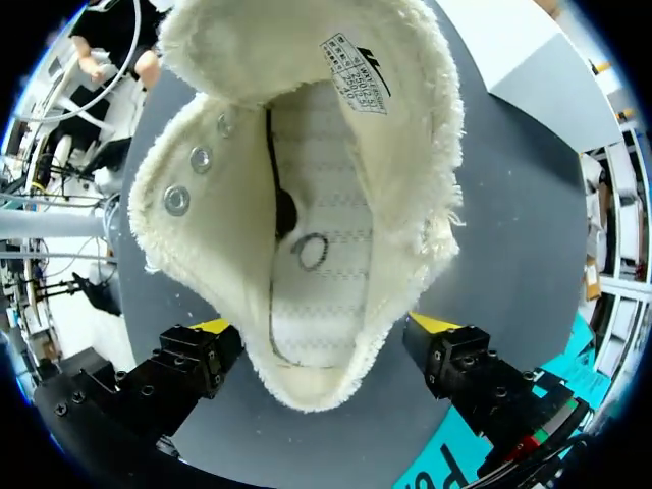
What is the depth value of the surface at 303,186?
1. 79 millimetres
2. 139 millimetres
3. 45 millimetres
2
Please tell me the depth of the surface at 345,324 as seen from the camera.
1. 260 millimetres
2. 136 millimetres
2
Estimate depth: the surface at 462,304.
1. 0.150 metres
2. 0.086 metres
1
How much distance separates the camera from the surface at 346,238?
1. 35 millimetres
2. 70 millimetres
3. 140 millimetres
3
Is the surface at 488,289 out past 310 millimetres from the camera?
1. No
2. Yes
1
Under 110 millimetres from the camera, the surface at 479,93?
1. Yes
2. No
2
